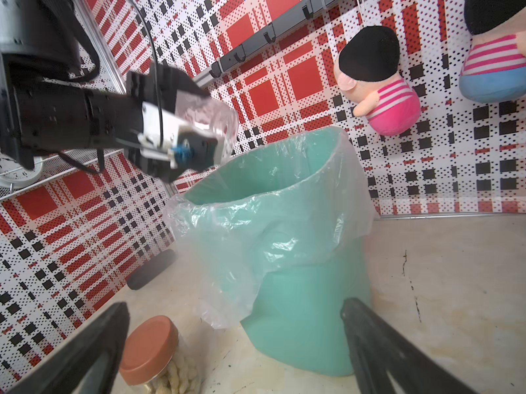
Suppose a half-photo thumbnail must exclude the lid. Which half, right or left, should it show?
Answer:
right
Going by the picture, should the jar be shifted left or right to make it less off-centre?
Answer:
right
